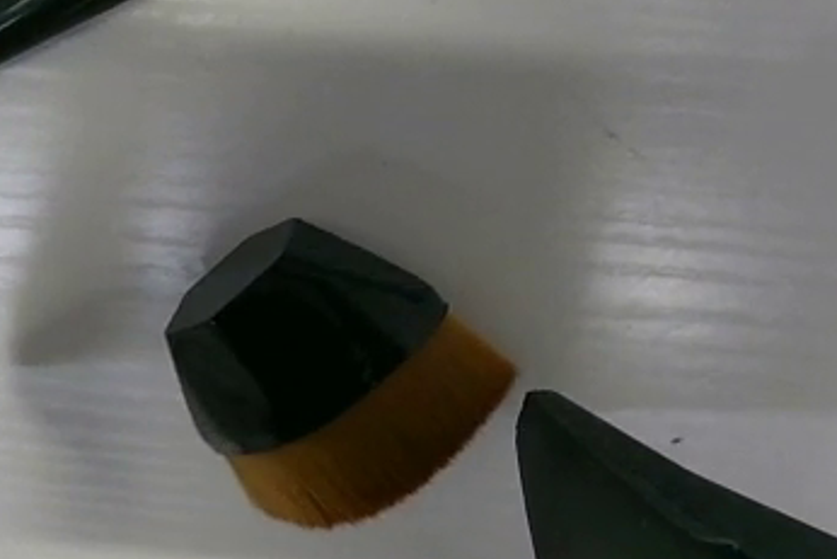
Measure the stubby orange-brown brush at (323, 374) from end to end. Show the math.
Actual span ≈ 4.4 cm
Opposite edges: (215, 266), (429, 480)
Apparent span = sqrt((429 - 215)^2 + (480 - 266)^2) = 303 px
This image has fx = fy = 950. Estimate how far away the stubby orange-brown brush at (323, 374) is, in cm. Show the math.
Depth = focal length * actual span / apparent span = 950 * 4.4 / 303 = 13.8 cm
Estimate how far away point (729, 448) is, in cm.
15.5
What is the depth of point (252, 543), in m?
0.174
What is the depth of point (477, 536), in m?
0.168
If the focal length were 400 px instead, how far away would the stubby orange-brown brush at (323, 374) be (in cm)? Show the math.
Depth = focal length * actual span / apparent span = 400 * 4.4 / 303 = 5.8 cm
